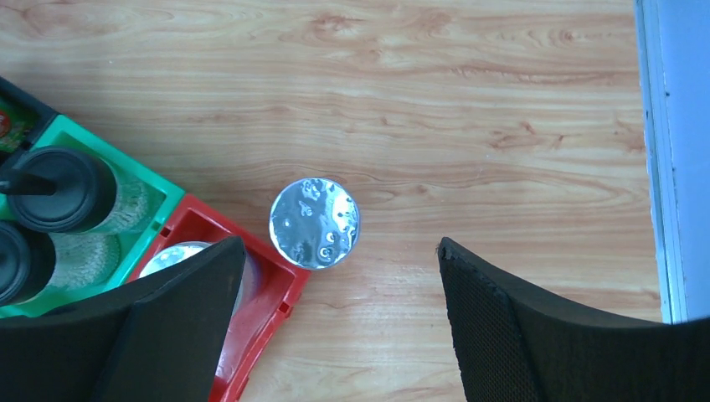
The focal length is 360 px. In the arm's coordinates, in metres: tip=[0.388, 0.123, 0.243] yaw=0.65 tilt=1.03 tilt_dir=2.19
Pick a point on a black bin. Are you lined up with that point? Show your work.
Black bin: pixel (18, 100)
Where the gripper would land, going straight down: (335, 249)
Gap right in the image: about -0.259 m
Gap up in the image: about 0.120 m
Image right, in the arm's axes = (cos(yaw), sin(yaw)) = (cos(0.65), sin(0.65)) = (0.796, 0.605)
Image up, in the arm's axes = (-sin(yaw), cos(yaw)) = (-0.605, 0.796)
Move = gap right * image right + gap up * image up = -0.259 * (0.796, 0.605) + 0.120 * (-0.605, 0.796) = (-0.279, -0.061) m
New position = tip + move = (0.388, 0.123) + (-0.279, -0.061) = (0.109, 0.062) m
Length of the move = sqrt((-0.279)^2 + (-0.061)^2) = 0.286 m
Lined up (within 0.02 m)? 0.286 >= 0.02, so no
